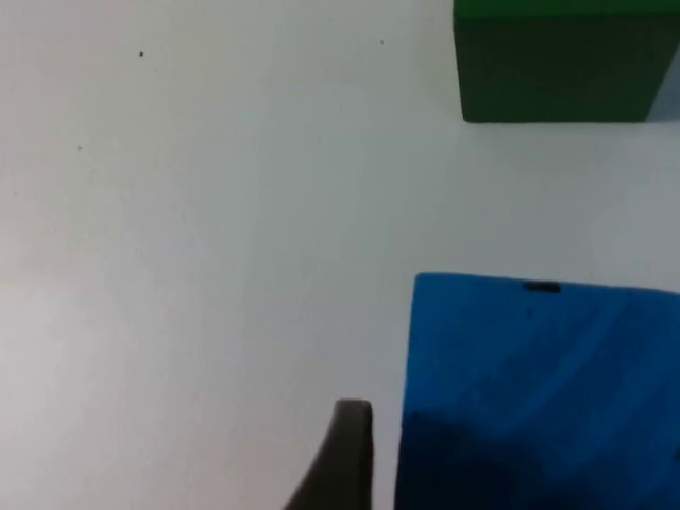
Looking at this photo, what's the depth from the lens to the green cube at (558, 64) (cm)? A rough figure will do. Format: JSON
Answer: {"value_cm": 16}
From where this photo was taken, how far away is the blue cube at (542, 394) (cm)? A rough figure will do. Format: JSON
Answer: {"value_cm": 12}
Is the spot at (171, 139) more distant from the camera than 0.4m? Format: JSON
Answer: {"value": false}
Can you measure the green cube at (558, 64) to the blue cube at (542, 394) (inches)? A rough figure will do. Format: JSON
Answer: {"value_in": 4}
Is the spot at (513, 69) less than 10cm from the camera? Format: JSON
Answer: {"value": false}
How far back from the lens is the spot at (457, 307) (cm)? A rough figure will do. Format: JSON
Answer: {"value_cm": 12}
